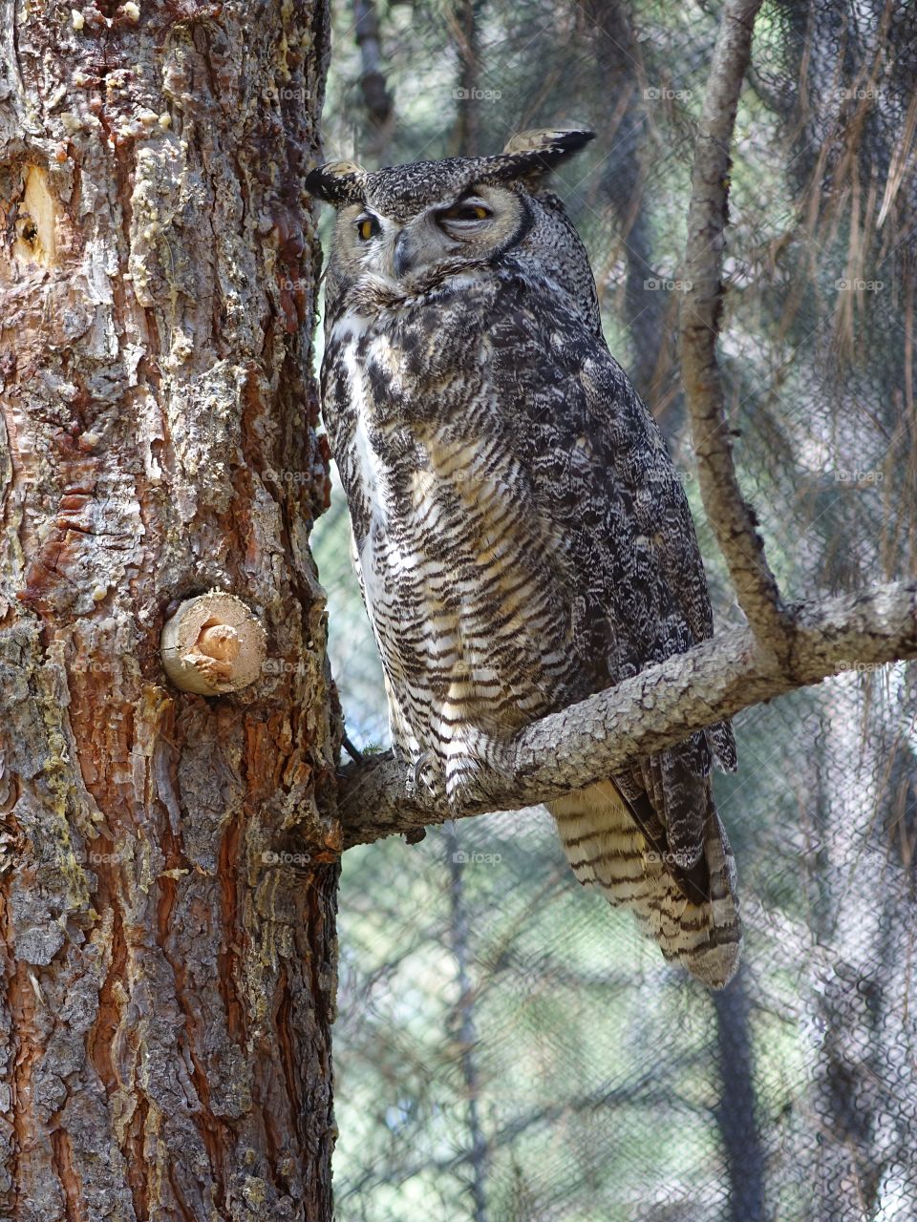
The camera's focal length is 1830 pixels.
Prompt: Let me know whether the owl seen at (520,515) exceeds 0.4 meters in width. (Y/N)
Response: N

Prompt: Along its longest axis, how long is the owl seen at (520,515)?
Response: That's around 0.510 meters.

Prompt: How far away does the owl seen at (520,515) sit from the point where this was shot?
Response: Somewhere near 1.046 meters.

